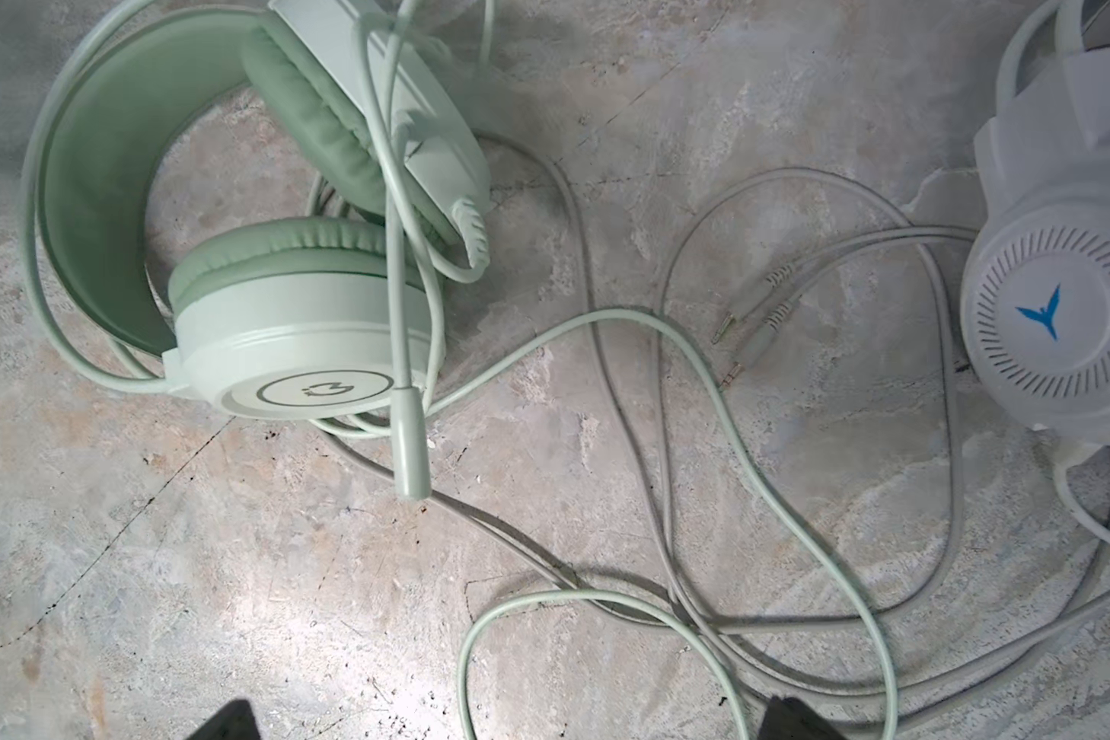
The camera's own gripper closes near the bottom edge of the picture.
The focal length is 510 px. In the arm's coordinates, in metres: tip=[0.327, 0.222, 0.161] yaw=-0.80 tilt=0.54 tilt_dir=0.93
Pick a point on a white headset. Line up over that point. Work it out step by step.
White headset: at (1087, 324)
Where the gripper would land: (533, 567)
Gap right in the image: about 0.188 m
Gap up in the image: about 0.090 m
Image right, in the arm's axes = (cos(yaw), sin(yaw)) = (cos(-0.80), sin(-0.80)) = (0.697, -0.717)
Image up, in the arm's axes = (-sin(yaw), cos(yaw)) = (0.717, 0.697)
Move = gap right * image right + gap up * image up = 0.188 * (0.697, -0.717) + 0.090 * (0.717, 0.697) = (0.196, -0.072) m
Goal = tip + move = (0.327, 0.222) + (0.196, -0.072) = (0.523, 0.150) m
Distance to move = sqrt(0.196^2 + (-0.072)^2) = 0.209 m
Lined up before the move (within 0.02 m)? 0.209 >= 0.02, so no
